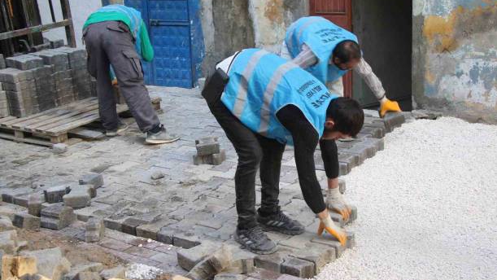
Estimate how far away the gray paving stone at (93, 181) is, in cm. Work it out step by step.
Endpoints: (80, 177), (104, 183)
Physical span ≈ 22.1 cm
Span in the image = sqrt((104 - 80)^2 + (183 - 177)^2) = 25 px
Focal length ≈ 650 px
Distance from the camera = focal length * physical span / span in the image = 650 * 22.1 / 25 = 574.6 cm
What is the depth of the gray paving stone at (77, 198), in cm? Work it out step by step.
Endpoints: (63, 200), (91, 198)
Physical span ≈ 23.7 cm
Span in the image = sqrt((91 - 63)^2 + (200 - 198)^2) = 28 px
Distance from the camera = focal length * physical span / span in the image = 650 * 23.7 / 28 = 550.2 cm
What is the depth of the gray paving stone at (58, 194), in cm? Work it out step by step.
Endpoints: (44, 195), (70, 190)
Physical span ≈ 22.6 cm
Span in the image = sqrt((70 - 44)^2 + (195 - 190)^2) = 26 px
Distance from the camera = focal length * physical span / span in the image = 650 * 22.6 / 26 = 565.0 cm
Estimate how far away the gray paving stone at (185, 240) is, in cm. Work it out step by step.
Endpoints: (172, 237), (201, 243)
Physical span ≈ 20.9 cm
Span in the image = sqrt((201 - 172)^2 + (243 - 237)^2) = 30 px
Distance from the camera = focal length * physical span / span in the image = 650 * 20.9 / 30 = 452.8 cm
